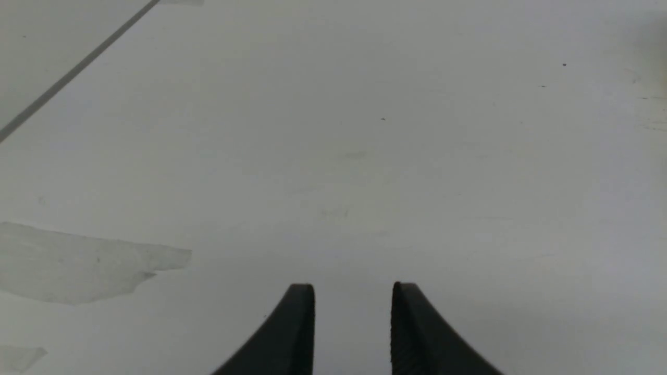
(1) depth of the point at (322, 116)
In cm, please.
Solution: 36.5 centimeters.
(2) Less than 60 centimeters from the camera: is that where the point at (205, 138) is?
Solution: Yes.
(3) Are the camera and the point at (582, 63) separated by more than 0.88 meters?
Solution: No.
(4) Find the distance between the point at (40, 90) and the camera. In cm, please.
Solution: 39.2 centimeters.
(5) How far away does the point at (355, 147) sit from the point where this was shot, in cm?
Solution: 33.8 centimeters.
